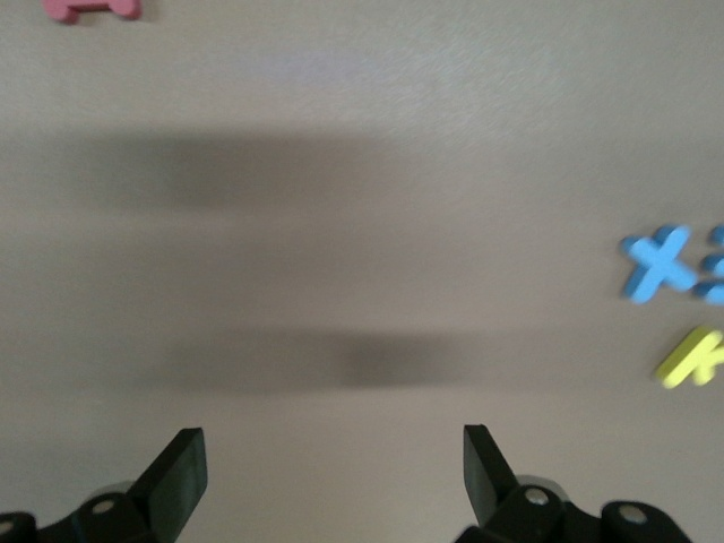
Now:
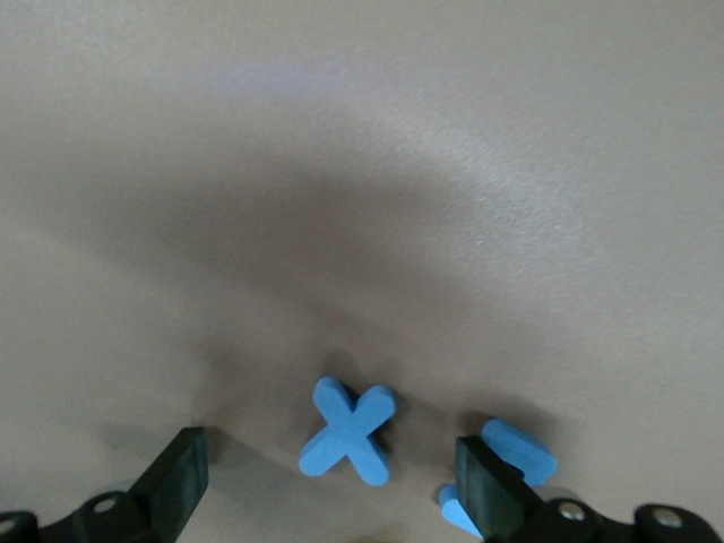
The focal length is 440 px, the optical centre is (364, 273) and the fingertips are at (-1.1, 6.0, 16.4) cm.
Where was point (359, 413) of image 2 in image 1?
[664, 248]
